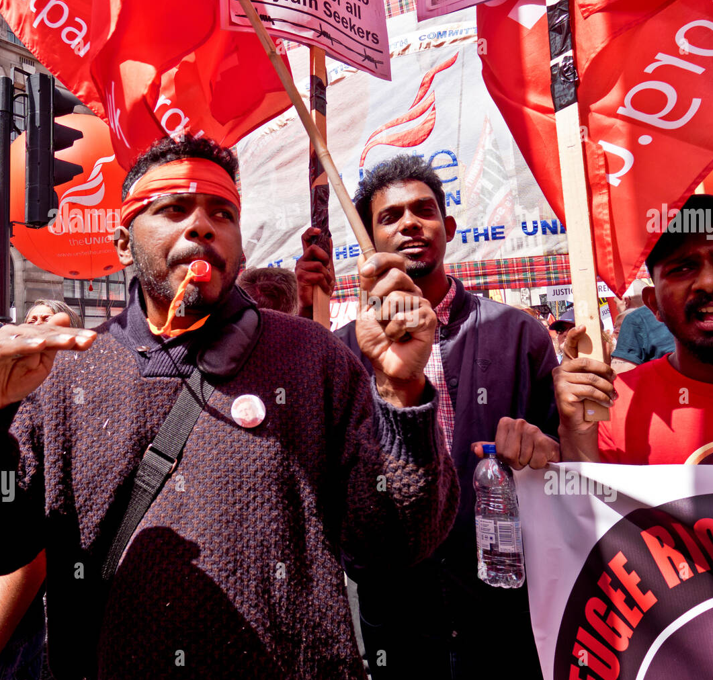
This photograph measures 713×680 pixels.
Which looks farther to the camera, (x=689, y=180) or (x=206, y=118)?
(x=206, y=118)

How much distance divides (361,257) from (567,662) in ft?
4.59

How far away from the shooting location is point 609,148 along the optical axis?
213 centimetres

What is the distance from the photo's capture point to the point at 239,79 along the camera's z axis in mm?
3176

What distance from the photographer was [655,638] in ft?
5.48

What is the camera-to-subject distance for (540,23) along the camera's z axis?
227 centimetres

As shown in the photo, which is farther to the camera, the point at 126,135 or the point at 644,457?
the point at 126,135

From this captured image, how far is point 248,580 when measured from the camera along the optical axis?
138 cm

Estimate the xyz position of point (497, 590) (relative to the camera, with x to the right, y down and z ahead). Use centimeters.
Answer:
(50, 88, 204)

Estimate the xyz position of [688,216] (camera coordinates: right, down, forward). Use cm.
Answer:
(112, -42, 192)

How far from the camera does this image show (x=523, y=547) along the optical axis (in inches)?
75.3

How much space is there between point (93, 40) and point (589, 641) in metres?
3.32

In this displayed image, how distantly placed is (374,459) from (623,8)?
192 cm

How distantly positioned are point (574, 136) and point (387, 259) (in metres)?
0.90

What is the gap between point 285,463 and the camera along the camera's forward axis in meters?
1.49

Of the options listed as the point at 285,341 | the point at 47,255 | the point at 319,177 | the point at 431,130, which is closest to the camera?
the point at 285,341

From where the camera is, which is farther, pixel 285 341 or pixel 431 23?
pixel 431 23

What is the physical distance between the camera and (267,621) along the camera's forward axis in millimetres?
1359

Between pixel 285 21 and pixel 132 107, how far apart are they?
0.94 m

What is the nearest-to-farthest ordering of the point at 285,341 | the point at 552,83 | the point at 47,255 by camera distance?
1. the point at 285,341
2. the point at 552,83
3. the point at 47,255

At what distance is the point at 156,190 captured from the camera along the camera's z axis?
5.76ft

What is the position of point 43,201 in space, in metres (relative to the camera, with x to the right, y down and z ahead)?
(-2.07, -0.92, 3.97)

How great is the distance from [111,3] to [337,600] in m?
2.94
